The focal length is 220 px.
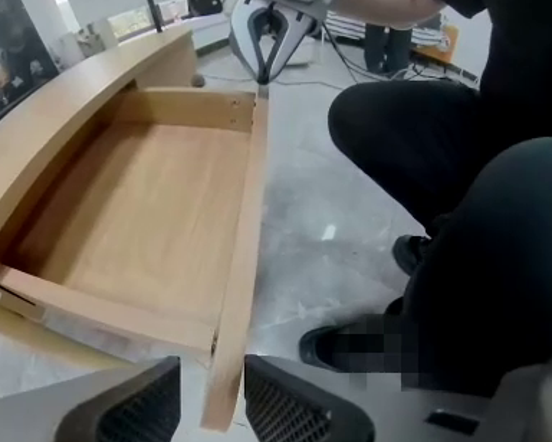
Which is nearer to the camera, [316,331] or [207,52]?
[316,331]

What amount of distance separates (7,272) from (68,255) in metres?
0.081

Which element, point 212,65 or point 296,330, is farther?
point 212,65

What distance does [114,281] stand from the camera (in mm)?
167

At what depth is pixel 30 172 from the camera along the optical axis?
0.107m

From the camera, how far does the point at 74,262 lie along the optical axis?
0.536 ft

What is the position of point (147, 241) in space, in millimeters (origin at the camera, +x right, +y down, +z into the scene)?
(-135, 19, 201)

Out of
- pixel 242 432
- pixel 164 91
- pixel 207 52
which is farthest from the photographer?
pixel 207 52

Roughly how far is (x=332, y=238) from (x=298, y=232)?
101 mm

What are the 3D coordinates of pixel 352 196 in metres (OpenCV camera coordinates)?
(0.259, -0.083, 0.756)

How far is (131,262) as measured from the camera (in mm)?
182

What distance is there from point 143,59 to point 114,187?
0.226 m

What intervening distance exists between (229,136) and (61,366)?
2.378ft

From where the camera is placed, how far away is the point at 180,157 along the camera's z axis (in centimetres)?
28.5

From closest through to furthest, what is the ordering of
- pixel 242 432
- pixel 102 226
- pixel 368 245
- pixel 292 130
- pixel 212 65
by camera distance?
pixel 102 226, pixel 242 432, pixel 368 245, pixel 292 130, pixel 212 65

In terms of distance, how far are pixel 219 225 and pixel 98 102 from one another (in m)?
0.210

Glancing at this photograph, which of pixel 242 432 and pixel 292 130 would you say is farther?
pixel 292 130

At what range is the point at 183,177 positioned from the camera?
0.865 feet

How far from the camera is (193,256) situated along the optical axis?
203 mm

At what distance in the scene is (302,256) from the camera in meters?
0.599

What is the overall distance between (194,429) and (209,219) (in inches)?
18.09

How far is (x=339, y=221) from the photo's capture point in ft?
2.257

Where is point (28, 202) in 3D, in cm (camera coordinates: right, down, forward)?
(-33.3, -4.2, 17.5)
